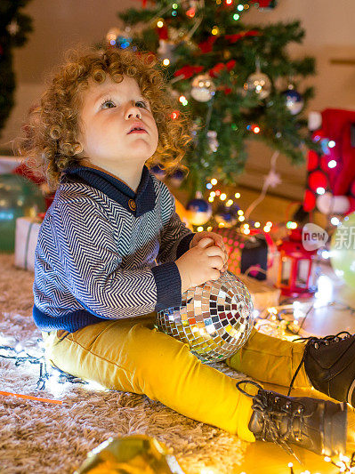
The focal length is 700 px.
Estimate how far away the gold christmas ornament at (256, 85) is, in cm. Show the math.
Opposite edges: (248, 77), (270, 93)
Actual span ~ 9.1 cm
Span in pixels = sqrt((270 - 248)**2 + (93 - 77)**2) = 27 px
Distance = focal length * actual span / span in pixels = 700 * 9.1 / 27 = 235.9 cm
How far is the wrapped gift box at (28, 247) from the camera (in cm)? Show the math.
Opposite edges: (29, 217), (21, 268)
Actual span ~ 16.5 cm
Span in pixels = sqrt((29 - 21)**2 + (268 - 217)**2) = 52 px
Distance = focal length * actual span / span in pixels = 700 * 16.5 / 52 = 222.1 cm
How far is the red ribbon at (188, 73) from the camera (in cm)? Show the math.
Opposite edges: (174, 78), (202, 66)
Actual span ~ 10.3 cm
Span in pixels = sqrt((202 - 174)**2 + (78 - 66)**2) = 30 px
Distance = focal length * actual span / span in pixels = 700 * 10.3 / 30 = 240.3 cm
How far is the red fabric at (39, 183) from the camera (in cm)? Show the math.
Opposite edges: (19, 164), (51, 203)
Actual span ~ 17.8 cm
Span in pixels = sqrt((51 - 19)**2 + (203 - 164)**2) = 50 px
Distance = focal length * actual span / span in pixels = 700 * 17.8 / 50 = 249.2 cm
